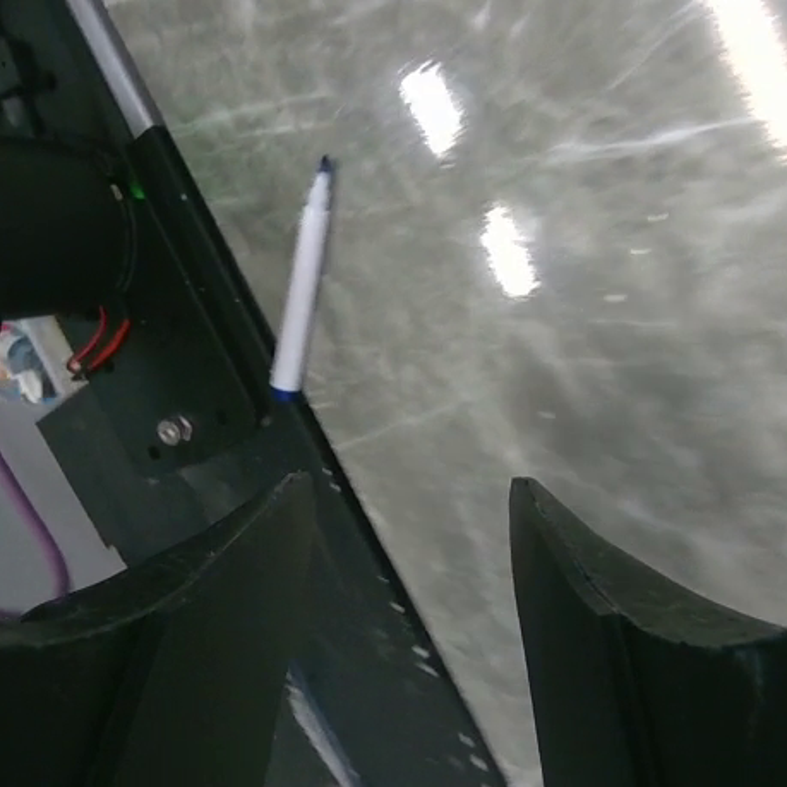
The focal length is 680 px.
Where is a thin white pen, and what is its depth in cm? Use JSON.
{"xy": [287, 376], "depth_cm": 24.9}
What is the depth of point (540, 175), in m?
0.21
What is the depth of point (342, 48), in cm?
22.1
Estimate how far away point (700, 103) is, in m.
0.19
